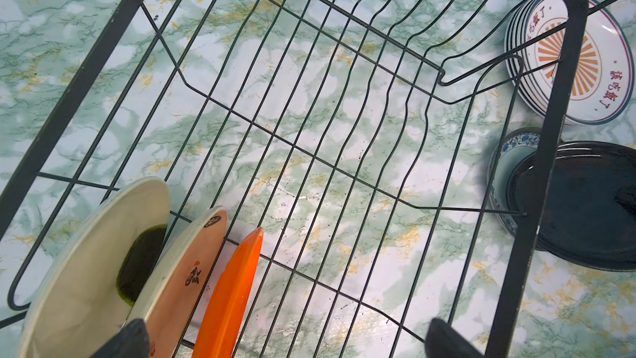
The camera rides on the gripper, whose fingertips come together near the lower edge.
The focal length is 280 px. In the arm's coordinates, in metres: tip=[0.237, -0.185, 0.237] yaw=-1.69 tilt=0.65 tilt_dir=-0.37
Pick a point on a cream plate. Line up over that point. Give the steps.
Cream plate: at (81, 286)
Spot straight below the gripper: (252, 271)
Offset right in the image ≈ -0.114 m
Offset up in the image ≈ -0.007 m
Image right, in the arm's axes = (cos(yaw), sin(yaw)) = (cos(-1.69), sin(-1.69)) = (-0.119, -0.993)
Image up, in the arm's axes = (-sin(yaw), cos(yaw)) = (0.993, -0.119)
Move = offset right × image right + offset up × image up = -0.114 × (-0.119, -0.993) + (-0.007) × (0.993, -0.119) = (0.007, 0.114) m
Goal = tip + move = (0.237, -0.185) + (0.007, 0.114) = (0.244, -0.071) m
Length of the move = √(0.007² + 0.114²) = 0.114 m
Lined up before moving (within 0.02 m)? 0.114 ≥ 0.02, so no
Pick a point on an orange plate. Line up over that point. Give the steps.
Orange plate: at (226, 312)
Spot straight below the gripper: (252, 271)
Offset right in the image ≈ -0.018 m
Offset up in the image ≈ -0.019 m
Image right, in the arm's axes = (cos(yaw), sin(yaw)) = (cos(-1.69), sin(-1.69)) = (-0.119, -0.993)
Image up, in the arm's axes = (-sin(yaw), cos(yaw)) = (0.993, -0.119)
Move = offset right × image right + offset up × image up = -0.018 × (-0.119, -0.993) + (-0.019) × (0.993, -0.119) = (-0.017, 0.020) m
Goal = tip + move = (0.237, -0.185) + (-0.017, 0.020) = (0.220, -0.165) m
Length of the move = √((-0.017)² + 0.020²) = 0.026 m
Lined up before moving (within 0.02 m)? 0.026 ≥ 0.02, so no
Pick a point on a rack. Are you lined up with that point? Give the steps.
Rack: at (567, 66)
Spot straight below the gripper: (252, 271)
Offset right in the image ≈ 0.256 m
Offset up in the image ≈ 0.151 m
Image right, in the arm's axes = (cos(yaw), sin(yaw)) = (cos(-1.69), sin(-1.69)) = (-0.119, -0.993)
Image up, in the arm's axes = (-sin(yaw), cos(yaw)) = (0.993, -0.119)
Move = offset right × image right + offset up × image up = 0.256 × (-0.119, -0.993) + 0.151 × (0.993, -0.119) = (0.119, -0.272) m
Goal = tip + move = (0.237, -0.185) + (0.119, -0.272) = (0.356, -0.457) m
Length of the move = √(0.119² + (-0.272)²) = 0.297 m
Lined up (within 0.02 m)? 0.297 ≥ 0.02, so no
